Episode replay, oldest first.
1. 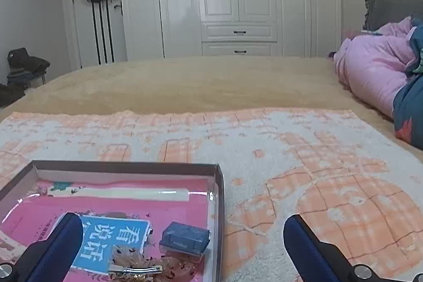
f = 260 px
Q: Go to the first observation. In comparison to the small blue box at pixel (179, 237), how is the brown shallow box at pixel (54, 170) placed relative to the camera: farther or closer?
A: farther
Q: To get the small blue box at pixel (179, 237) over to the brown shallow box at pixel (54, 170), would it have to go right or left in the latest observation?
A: left
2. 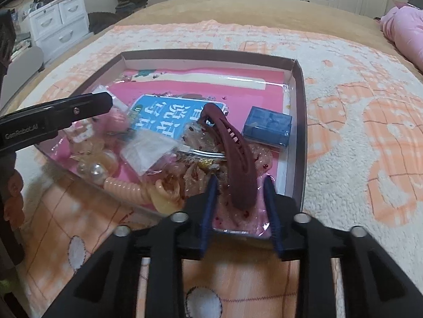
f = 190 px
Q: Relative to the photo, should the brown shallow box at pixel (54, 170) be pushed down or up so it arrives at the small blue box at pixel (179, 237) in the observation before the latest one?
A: down
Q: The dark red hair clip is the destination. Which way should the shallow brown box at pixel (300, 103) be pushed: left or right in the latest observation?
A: left
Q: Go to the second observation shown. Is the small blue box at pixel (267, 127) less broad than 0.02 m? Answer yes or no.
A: no
